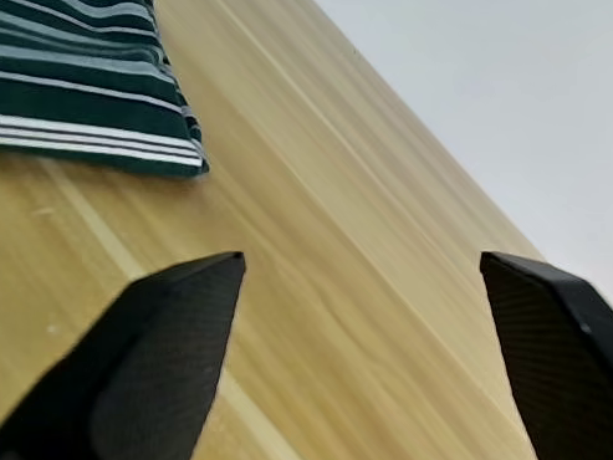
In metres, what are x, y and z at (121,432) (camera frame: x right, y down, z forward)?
(-0.026, 0.029, 0.054)

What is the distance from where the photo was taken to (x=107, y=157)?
184mm

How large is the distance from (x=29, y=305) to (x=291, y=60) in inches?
15.09

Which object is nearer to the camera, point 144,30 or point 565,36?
point 144,30

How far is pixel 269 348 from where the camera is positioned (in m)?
0.190

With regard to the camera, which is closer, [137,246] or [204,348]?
[204,348]

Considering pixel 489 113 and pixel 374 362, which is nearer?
pixel 374 362

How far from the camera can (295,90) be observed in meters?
0.402

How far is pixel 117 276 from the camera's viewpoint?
6.40 inches

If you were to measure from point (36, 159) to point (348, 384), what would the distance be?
18.6cm

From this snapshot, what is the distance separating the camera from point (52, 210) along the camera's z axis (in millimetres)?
164

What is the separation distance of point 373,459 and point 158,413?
15.9 cm

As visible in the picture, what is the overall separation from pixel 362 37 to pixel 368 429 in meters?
0.559

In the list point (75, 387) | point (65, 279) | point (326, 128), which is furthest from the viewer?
point (326, 128)

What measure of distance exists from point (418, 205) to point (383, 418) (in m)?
0.267

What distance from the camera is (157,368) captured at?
0.207 ft

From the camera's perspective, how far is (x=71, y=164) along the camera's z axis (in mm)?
181

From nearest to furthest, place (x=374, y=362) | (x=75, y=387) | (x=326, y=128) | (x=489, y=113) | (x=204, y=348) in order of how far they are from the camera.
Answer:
(x=75, y=387) < (x=204, y=348) < (x=374, y=362) < (x=326, y=128) < (x=489, y=113)

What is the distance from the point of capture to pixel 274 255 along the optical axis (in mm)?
232

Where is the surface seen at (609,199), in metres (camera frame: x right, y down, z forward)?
(0.429, -0.043, 0.513)

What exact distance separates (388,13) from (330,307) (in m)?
0.498

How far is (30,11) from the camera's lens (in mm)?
210

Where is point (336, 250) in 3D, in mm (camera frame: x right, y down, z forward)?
(22, 15, 275)
